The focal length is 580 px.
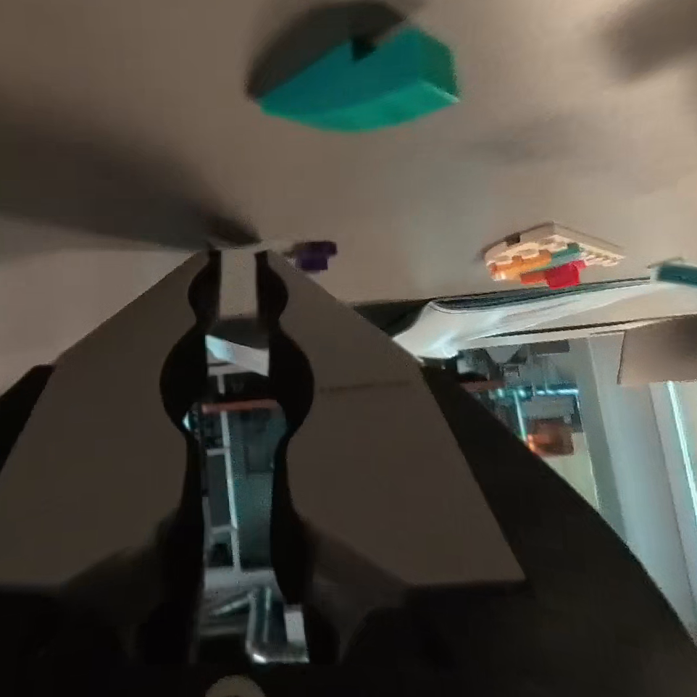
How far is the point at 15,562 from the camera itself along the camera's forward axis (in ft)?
0.204

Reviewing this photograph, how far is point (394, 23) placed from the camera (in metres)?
0.068

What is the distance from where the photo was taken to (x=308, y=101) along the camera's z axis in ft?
0.238

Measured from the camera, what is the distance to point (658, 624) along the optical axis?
7.0 cm

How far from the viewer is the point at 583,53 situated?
3.27 inches

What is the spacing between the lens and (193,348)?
0.100m

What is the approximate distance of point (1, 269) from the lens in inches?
5.49

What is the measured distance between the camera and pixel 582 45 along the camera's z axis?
8.1 centimetres

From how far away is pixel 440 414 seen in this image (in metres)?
0.091

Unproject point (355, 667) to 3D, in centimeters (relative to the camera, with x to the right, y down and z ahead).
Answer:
(0.0, 2.9, 5.7)

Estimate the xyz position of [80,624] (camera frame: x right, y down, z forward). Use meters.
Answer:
(-0.028, 0.028, 0.058)
